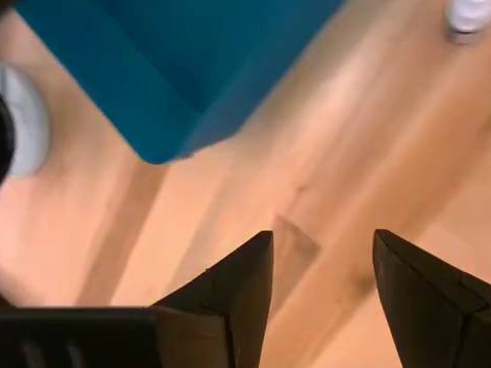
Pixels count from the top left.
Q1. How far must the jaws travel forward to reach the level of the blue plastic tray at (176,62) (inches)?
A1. 6.3 inches

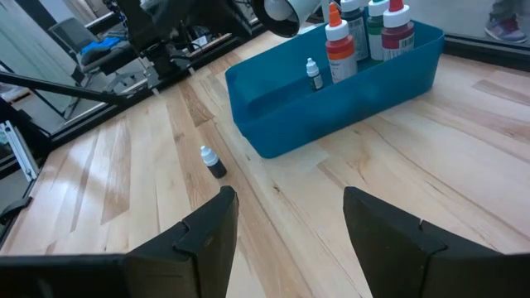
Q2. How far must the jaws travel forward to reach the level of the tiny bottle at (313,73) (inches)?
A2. 12.8 inches

